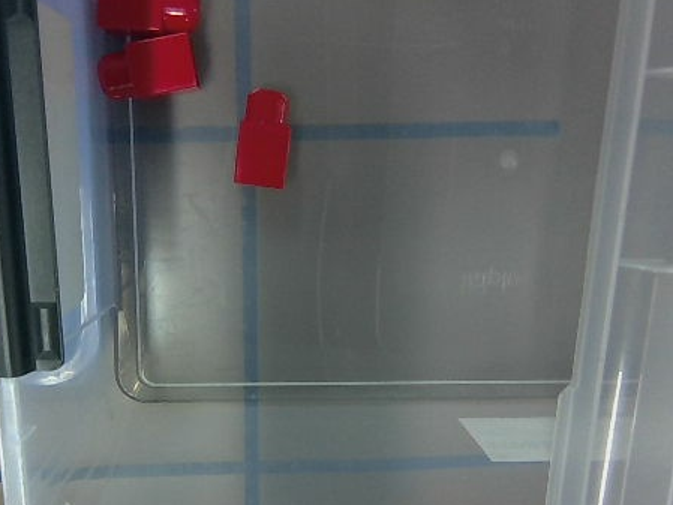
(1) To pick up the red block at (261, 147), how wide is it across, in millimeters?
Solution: About 30 millimeters.
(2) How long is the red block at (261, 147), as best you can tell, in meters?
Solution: I'd put the red block at (261, 147) at 0.057 meters.
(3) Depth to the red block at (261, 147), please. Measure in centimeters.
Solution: 41.6 centimeters or so.
